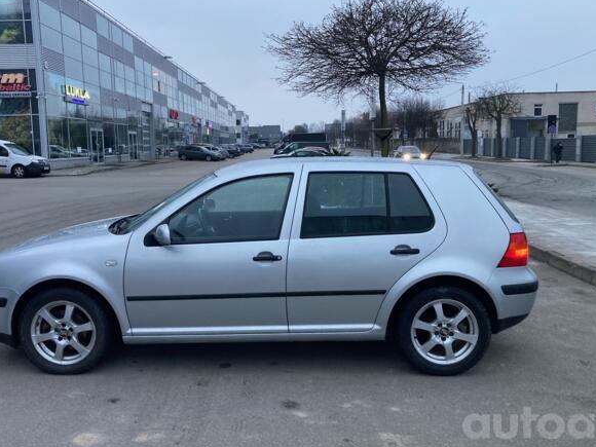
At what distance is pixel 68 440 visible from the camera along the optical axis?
3289 millimetres

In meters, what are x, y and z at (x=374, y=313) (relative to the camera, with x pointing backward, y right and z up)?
(-4.19, 0.57, -0.67)

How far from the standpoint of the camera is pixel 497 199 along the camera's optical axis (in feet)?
14.7

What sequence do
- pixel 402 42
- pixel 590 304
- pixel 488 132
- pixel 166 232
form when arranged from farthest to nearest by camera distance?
pixel 488 132 > pixel 402 42 > pixel 590 304 > pixel 166 232

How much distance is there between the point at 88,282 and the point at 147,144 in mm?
54902

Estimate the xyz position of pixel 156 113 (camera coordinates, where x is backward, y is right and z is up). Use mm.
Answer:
(-59392, -15059, 11713)

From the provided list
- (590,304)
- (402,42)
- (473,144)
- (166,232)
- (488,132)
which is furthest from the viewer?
(488,132)

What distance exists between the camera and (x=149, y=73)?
5654cm

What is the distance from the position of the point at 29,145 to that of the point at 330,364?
33678mm

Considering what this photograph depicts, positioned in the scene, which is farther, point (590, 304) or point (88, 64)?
point (88, 64)

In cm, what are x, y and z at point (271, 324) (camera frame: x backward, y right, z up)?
(-418, -20, -75)

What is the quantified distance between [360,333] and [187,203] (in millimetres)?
1627

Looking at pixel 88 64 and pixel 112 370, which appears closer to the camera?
pixel 112 370

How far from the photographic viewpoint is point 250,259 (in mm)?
4059

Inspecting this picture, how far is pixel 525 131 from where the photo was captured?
213 ft

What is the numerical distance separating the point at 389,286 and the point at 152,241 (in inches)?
69.9

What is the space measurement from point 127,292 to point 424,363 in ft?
7.42

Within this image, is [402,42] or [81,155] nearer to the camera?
[402,42]

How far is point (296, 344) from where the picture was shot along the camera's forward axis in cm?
490

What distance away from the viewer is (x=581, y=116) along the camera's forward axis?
66.9 metres

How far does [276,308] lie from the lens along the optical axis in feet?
13.6

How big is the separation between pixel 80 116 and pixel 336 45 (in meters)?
28.8

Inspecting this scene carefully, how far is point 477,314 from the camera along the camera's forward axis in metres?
4.20
